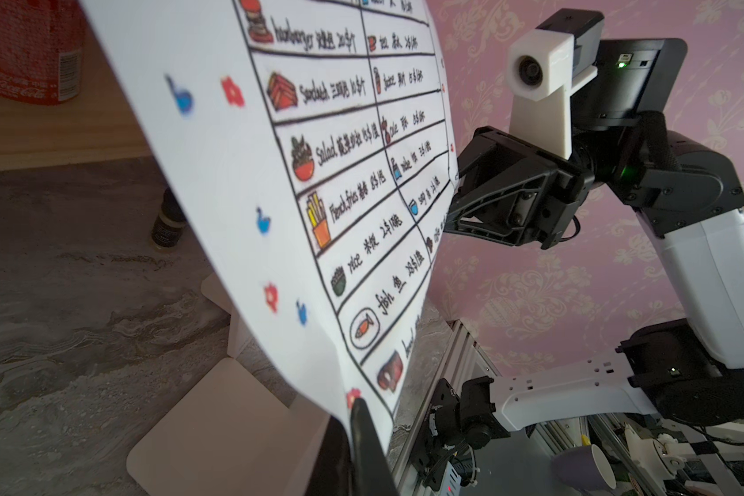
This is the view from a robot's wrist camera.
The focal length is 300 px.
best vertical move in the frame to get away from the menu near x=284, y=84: down
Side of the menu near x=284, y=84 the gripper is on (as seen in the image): right
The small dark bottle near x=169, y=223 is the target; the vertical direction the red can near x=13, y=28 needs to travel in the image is down.
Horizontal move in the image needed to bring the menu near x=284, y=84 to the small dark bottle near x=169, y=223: left.
